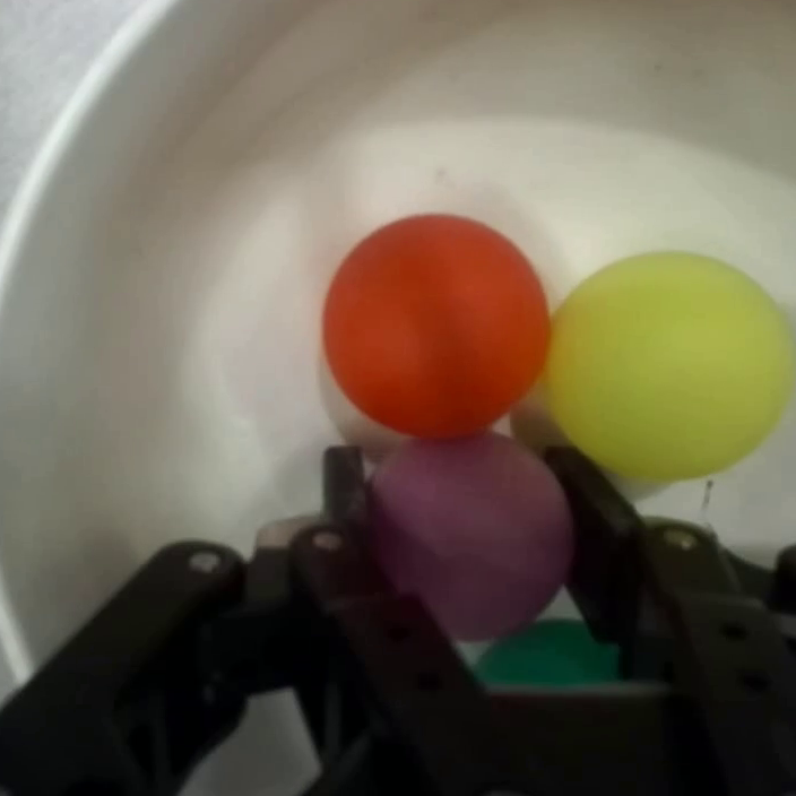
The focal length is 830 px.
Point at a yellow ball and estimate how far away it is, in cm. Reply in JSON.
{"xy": [672, 365], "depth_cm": 13.3}
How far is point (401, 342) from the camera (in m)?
0.139
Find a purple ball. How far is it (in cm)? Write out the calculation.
Position in the image: (474, 539)
Edges: (464, 439), (487, 640)
Size in pixels = √((487 − 464)² + (640 − 439)²) = 202 px
True size ≈ 3.5 cm
Depth = focal length × true size / size in pixels = 830 × 3.5 / 202 = 14.4 cm
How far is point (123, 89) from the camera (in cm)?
10.7
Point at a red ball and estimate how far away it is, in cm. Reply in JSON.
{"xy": [435, 326], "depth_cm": 13.8}
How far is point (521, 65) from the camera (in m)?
0.144
